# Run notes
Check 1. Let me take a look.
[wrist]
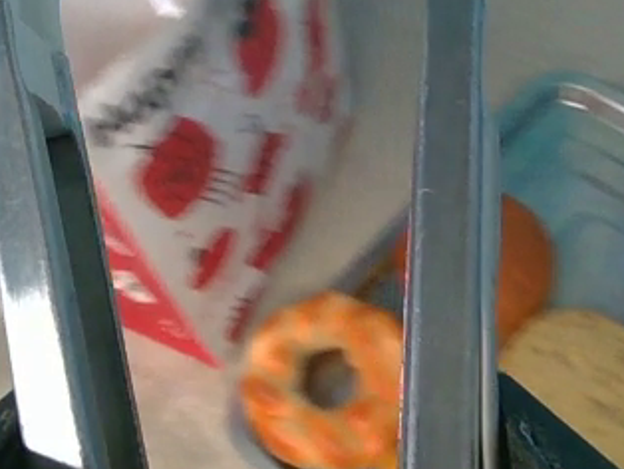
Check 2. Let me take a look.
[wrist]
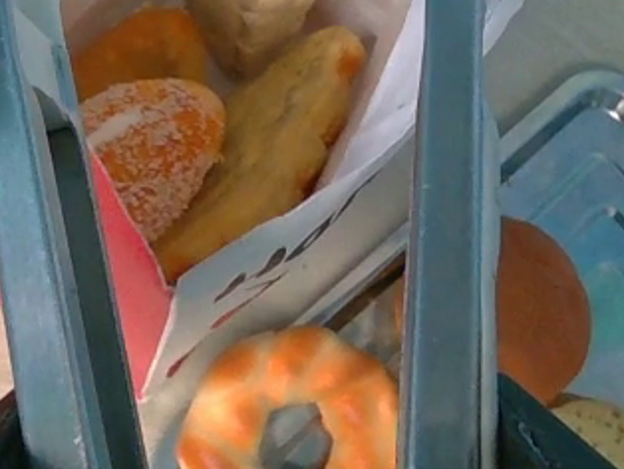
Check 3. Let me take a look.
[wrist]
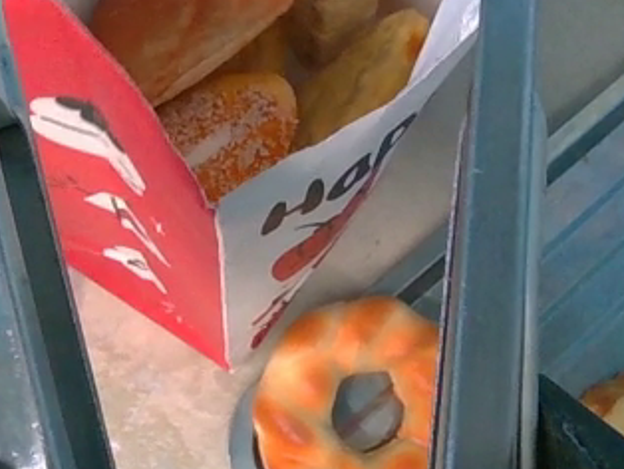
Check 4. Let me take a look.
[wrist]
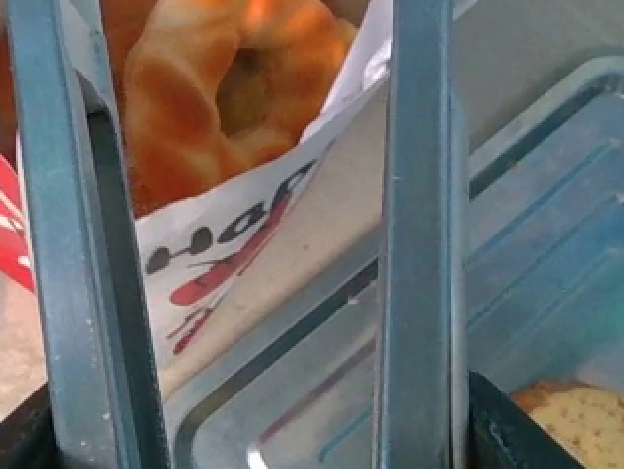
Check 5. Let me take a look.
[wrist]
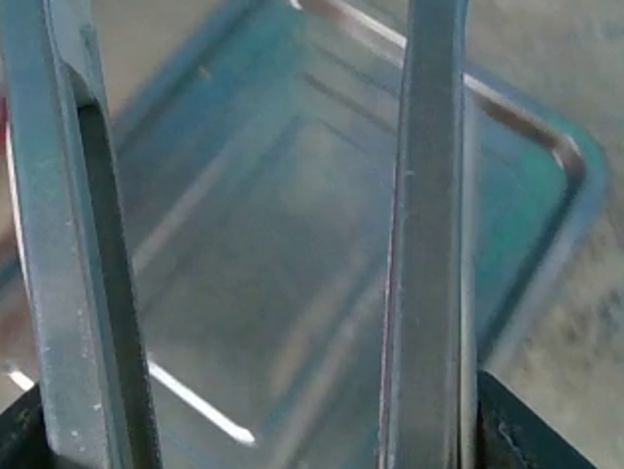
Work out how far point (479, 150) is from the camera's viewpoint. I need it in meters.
0.480 m

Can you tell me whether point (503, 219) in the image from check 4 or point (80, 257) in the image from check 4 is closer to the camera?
point (80, 257) in the image from check 4

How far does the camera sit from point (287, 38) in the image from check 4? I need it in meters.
0.288 m

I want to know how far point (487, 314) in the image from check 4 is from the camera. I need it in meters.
0.411 m

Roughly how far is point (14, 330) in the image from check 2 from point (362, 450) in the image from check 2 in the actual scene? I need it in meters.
0.294 m

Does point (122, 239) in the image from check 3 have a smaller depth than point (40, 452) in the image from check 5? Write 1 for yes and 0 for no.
0

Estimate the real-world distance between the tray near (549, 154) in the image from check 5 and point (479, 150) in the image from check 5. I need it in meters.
0.043 m

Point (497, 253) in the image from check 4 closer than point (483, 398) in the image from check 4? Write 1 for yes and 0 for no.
0

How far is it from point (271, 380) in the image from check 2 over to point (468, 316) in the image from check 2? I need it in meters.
0.271 m

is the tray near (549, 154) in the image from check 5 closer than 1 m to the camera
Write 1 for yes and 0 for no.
1

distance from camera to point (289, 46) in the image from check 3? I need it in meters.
0.395 m

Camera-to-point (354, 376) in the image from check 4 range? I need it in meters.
0.394 m

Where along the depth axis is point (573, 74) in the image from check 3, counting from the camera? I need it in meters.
0.442 m

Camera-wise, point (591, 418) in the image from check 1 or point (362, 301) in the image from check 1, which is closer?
point (591, 418) in the image from check 1

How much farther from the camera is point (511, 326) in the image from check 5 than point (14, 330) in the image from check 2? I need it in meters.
0.354 m

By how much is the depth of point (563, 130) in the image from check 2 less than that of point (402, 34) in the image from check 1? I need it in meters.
0.166 m

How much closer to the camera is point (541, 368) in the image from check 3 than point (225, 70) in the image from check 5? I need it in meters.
0.079 m

